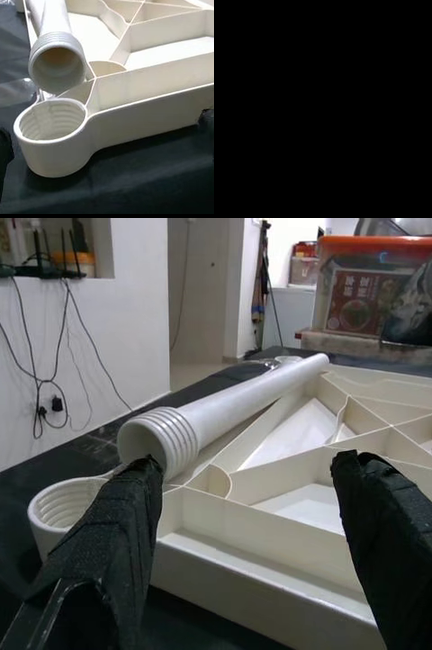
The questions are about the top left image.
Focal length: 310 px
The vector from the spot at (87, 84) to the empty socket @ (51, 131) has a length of 1.9 inches.
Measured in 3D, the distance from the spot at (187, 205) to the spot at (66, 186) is 3.2 inches.
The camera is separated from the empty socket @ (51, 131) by 9.7 inches.
